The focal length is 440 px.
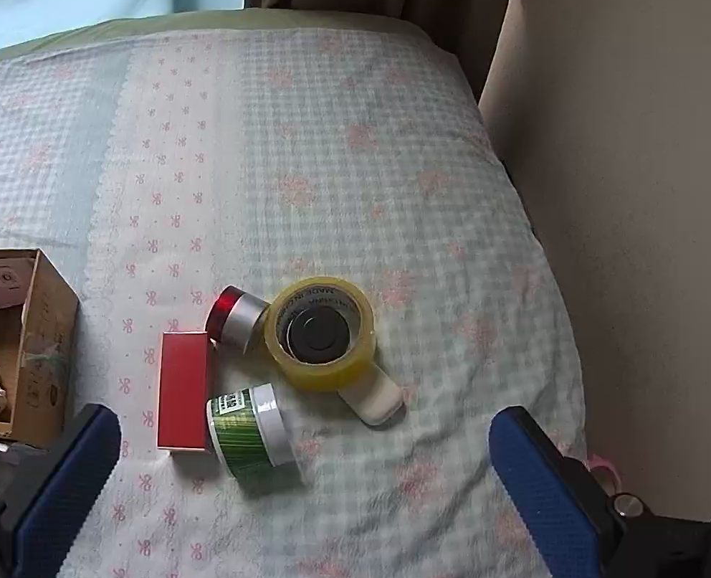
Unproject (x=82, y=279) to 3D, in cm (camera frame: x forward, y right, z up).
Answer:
(39.2, -28.2, 1.0)

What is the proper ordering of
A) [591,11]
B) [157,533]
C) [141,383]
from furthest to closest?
[591,11] > [141,383] > [157,533]

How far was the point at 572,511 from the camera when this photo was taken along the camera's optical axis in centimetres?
7.1

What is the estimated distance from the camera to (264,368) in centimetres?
38.7

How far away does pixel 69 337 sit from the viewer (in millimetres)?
355

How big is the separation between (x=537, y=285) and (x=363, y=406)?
0.244 metres

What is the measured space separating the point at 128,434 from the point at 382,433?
0.743ft

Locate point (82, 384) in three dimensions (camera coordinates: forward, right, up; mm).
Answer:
(350, -256, -92)

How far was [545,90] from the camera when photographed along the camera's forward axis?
64.1 centimetres

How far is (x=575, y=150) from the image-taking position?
0.597 m

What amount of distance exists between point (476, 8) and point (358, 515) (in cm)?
80.9

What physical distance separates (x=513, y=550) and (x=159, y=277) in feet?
1.419

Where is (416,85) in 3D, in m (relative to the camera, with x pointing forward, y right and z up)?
(0.599, 0.097, 0.299)

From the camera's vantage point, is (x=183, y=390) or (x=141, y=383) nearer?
(x=183, y=390)

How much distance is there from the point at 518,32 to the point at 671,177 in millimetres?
427

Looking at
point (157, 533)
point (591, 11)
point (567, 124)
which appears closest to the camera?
point (157, 533)

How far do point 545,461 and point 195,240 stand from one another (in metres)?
0.414

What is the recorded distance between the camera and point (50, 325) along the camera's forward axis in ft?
1.031

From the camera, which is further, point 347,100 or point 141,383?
point 347,100

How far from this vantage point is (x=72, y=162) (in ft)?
1.480

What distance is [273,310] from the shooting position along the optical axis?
0.375 m

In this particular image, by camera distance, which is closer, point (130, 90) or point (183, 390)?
point (183, 390)

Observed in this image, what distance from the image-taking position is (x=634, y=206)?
49.2 cm
